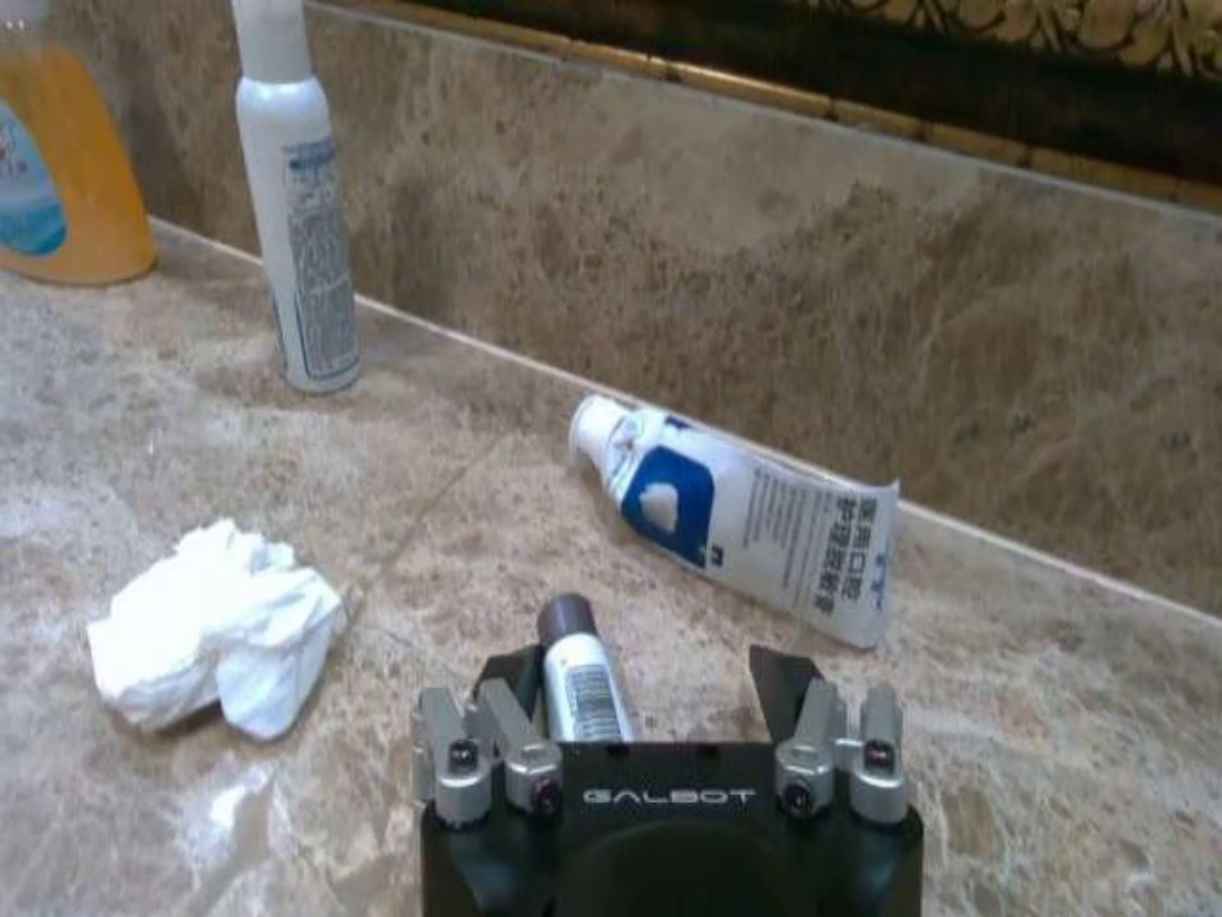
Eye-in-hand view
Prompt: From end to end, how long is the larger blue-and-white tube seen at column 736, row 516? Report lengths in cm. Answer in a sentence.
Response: I'd guess 11.8 cm.

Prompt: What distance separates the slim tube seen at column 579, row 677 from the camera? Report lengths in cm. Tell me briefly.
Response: 19.1 cm, roughly.

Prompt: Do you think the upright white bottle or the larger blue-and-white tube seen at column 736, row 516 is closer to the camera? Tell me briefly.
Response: Closer: the larger blue-and-white tube

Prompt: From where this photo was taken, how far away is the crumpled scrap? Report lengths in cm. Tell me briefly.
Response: 19.6 cm, roughly.

